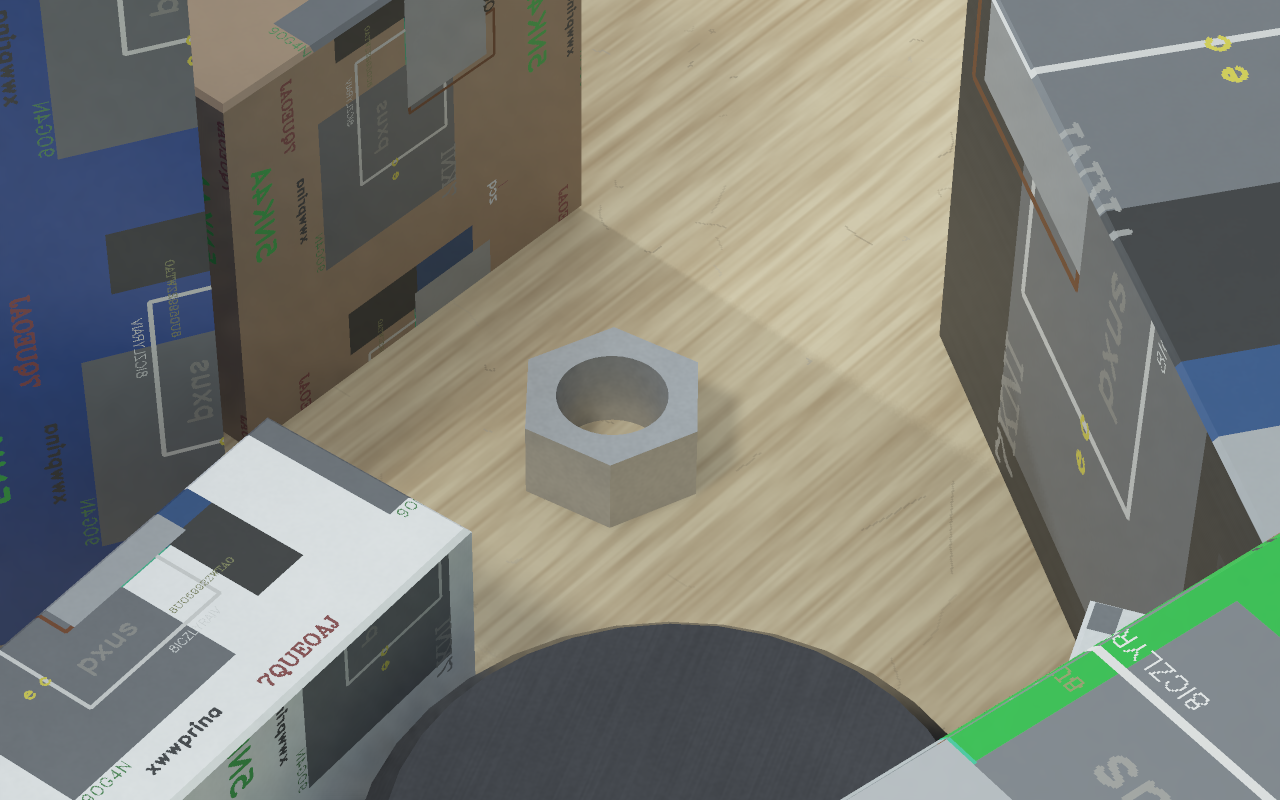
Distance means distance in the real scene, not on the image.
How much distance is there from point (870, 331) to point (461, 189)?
0.224 ft

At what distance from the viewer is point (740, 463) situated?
2.097ft

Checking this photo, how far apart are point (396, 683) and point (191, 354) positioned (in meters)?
0.055

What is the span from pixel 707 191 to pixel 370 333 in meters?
0.067

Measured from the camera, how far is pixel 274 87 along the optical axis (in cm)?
59.8

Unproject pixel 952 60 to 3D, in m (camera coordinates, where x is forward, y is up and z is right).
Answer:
(0.708, 0.057, 0.053)

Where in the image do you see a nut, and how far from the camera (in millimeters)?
(611, 392), 642 millimeters

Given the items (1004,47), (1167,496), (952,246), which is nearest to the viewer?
(1167,496)

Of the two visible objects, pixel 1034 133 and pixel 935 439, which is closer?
pixel 1034 133

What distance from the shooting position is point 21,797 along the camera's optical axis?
53.4 cm

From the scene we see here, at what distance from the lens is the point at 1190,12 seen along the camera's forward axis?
59.6 cm

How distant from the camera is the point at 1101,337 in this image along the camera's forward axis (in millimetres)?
575

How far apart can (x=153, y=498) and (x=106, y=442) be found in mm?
15

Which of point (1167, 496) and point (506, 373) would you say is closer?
point (1167, 496)

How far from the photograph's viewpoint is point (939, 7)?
718 millimetres

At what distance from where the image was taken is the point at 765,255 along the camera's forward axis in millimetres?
673

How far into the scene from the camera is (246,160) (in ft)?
1.975

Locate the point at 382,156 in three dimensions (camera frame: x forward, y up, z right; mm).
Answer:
(628, 36, -38)
